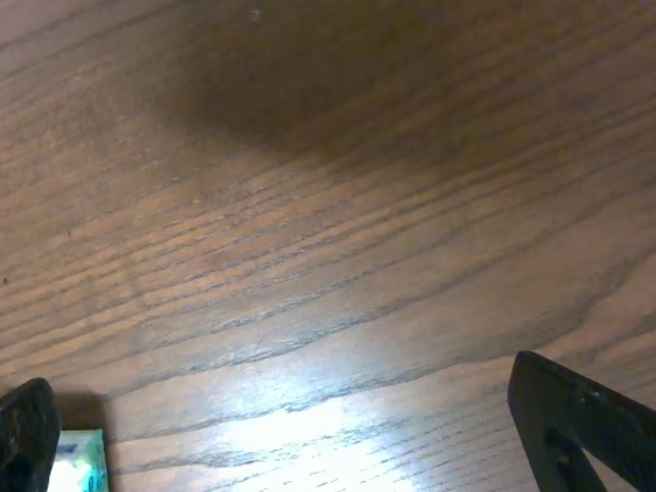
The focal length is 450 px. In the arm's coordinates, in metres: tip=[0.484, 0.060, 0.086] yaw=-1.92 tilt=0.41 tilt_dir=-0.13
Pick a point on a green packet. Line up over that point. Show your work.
Green packet: at (79, 459)
Going straight down, the gripper lands at: (291, 320)
Error right in the image ≈ -0.084 m
Error up in the image ≈ -0.056 m
Image right, in the arm's axes = (cos(yaw), sin(yaw)) = (cos(-1.92), sin(-1.92)) = (-0.342, -0.940)
Image up, in the arm's axes = (-sin(yaw), cos(yaw)) = (0.940, -0.342)
Move = error right × image right + error up × image up = -0.084 × (-0.342, -0.940) + (-0.056) × (0.940, -0.342) = (-0.024, 0.098) m
Goal = tip + move = (0.484, 0.060) + (-0.024, 0.098) = (0.460, 0.158) m
Length of the move = √((-0.024)² + 0.098²) = 0.101 m
Lined up already (within 0.02 m)? 0.101 ≥ 0.02, so no
